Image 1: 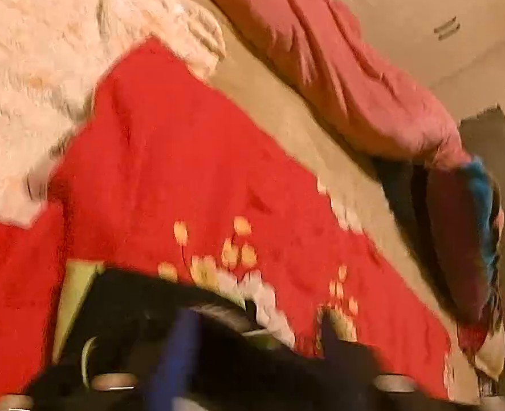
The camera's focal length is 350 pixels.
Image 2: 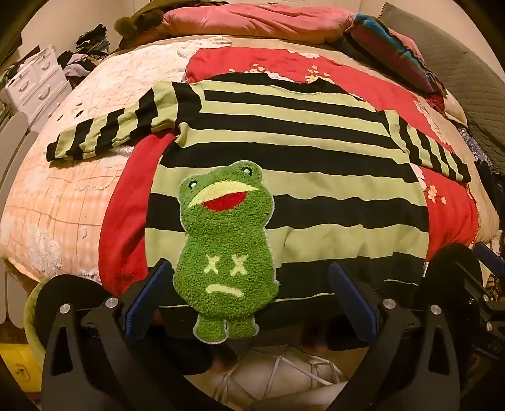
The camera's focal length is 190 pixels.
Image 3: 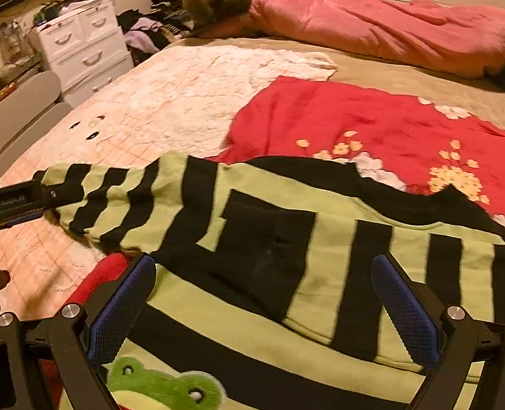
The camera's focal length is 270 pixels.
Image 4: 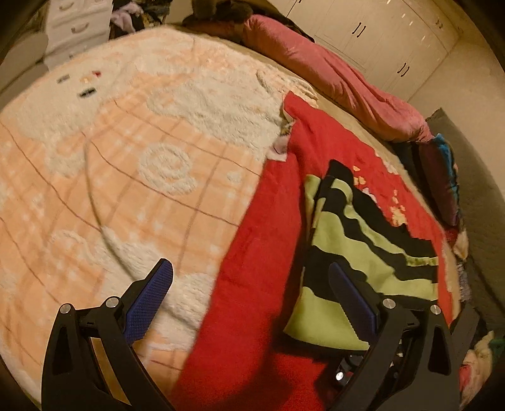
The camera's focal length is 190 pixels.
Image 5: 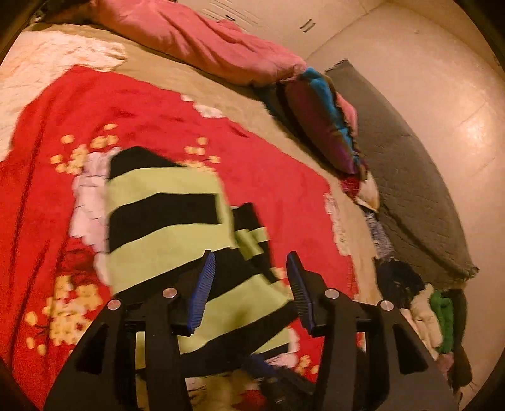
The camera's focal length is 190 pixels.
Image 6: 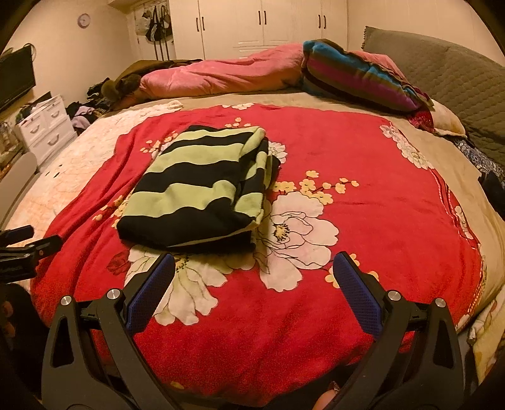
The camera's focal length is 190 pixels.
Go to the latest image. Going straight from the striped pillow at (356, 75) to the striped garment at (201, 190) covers 73.9cm.
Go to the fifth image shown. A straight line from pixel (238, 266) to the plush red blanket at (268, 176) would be 28.9cm long.
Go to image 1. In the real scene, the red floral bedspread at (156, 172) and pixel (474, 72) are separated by 298.1cm, point to point.
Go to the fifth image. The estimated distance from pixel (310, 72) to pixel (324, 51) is 232.6cm.
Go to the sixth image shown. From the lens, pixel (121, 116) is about 76.4cm away.
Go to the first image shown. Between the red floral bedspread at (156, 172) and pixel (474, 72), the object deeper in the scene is pixel (474, 72).
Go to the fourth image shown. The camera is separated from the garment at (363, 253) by 18.8cm.
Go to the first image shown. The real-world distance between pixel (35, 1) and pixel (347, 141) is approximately 67.3cm.
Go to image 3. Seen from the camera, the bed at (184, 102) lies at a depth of 53.4cm.
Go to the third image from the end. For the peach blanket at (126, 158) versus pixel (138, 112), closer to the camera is the peach blanket at (126, 158).
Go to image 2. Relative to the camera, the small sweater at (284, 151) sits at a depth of 26.4cm.
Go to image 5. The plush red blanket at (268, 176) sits 44.9cm from the camera.
